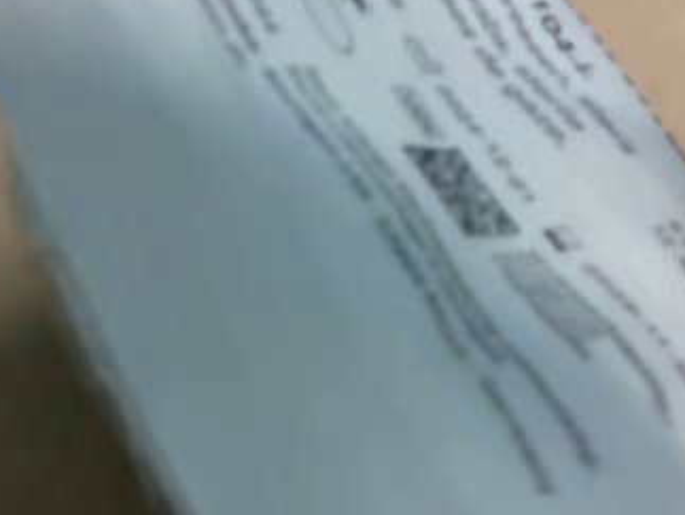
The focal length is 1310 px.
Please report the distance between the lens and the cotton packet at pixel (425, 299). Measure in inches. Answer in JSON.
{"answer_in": 3.2}
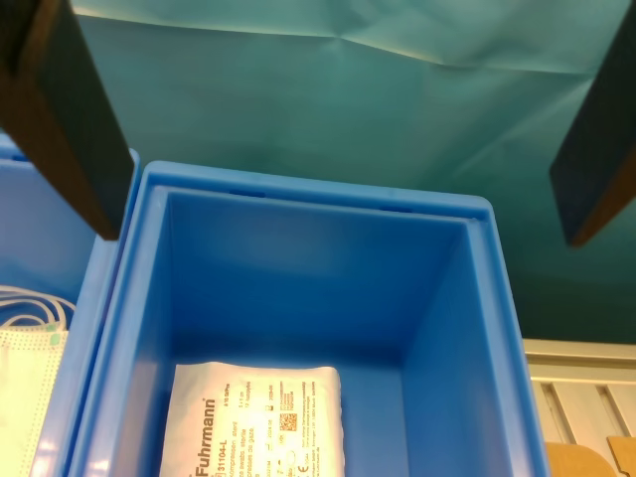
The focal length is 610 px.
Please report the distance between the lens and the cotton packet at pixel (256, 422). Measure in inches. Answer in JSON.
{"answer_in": 11.2}
